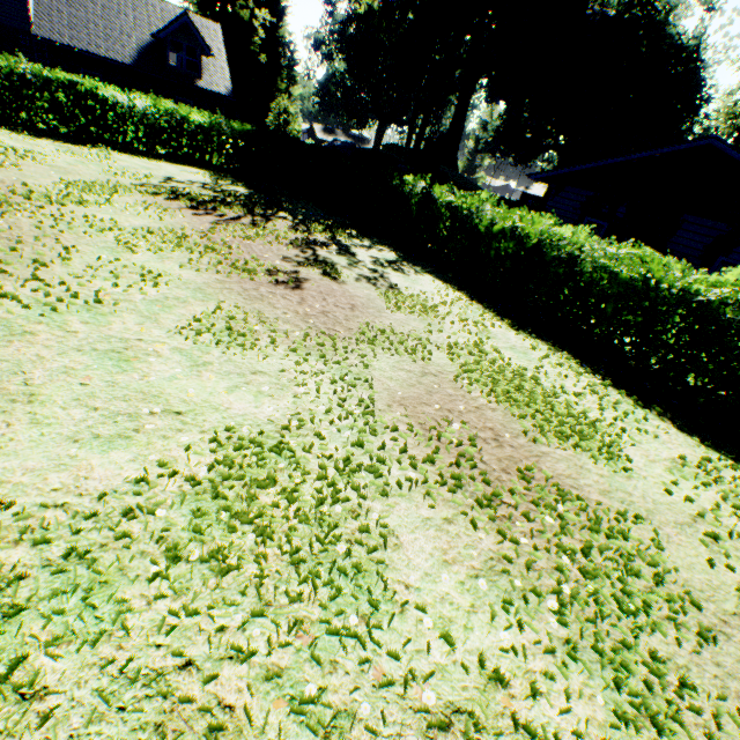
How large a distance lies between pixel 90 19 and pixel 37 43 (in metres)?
3.74

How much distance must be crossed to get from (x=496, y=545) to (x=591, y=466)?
7.36 feet

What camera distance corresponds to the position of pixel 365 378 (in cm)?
524

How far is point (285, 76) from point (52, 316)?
223 feet

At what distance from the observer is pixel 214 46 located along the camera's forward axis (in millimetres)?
26453

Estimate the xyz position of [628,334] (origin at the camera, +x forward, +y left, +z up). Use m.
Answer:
(8.13, -5.68, 0.78)

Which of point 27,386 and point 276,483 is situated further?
point 27,386

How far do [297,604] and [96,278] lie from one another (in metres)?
6.14

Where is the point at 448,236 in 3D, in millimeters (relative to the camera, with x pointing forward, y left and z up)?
(12023, -2536, 4340)

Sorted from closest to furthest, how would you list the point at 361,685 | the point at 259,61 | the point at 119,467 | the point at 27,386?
the point at 361,685 → the point at 119,467 → the point at 27,386 → the point at 259,61

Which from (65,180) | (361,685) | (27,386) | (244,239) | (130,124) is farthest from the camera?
(130,124)

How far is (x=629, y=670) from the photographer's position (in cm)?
265

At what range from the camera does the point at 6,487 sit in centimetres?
283

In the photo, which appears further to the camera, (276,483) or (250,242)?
(250,242)

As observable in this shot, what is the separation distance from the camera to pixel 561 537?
3555 mm

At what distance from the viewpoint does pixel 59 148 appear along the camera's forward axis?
14305 mm

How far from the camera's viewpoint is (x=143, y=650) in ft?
7.29

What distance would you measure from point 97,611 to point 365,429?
271cm

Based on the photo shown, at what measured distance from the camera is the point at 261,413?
4.27 meters

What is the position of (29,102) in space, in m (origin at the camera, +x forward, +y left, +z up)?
(15.17, 13.96, 10.98)

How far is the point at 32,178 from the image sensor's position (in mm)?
10156

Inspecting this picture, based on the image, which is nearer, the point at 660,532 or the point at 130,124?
the point at 660,532

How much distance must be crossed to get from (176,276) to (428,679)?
23.2 ft
